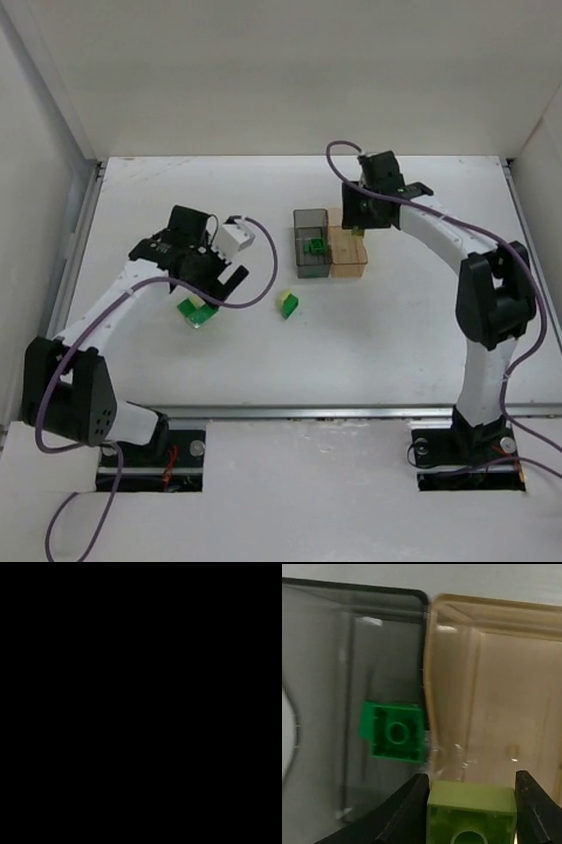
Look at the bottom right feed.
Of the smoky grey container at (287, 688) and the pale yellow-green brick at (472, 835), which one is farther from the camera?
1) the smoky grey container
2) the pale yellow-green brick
1) the smoky grey container
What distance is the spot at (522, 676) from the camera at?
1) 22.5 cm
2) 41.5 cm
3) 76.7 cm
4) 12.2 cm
1) 22.5 cm
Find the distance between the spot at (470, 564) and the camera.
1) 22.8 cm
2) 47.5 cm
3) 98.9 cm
1) 22.8 cm
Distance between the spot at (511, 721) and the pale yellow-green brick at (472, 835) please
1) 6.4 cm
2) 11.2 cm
2) 11.2 cm
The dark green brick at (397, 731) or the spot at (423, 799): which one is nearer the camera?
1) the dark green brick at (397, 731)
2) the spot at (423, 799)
2) the spot at (423, 799)
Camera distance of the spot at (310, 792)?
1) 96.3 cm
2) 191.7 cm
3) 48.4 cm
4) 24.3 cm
4) 24.3 cm
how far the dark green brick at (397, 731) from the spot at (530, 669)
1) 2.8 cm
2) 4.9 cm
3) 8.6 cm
3) 8.6 cm
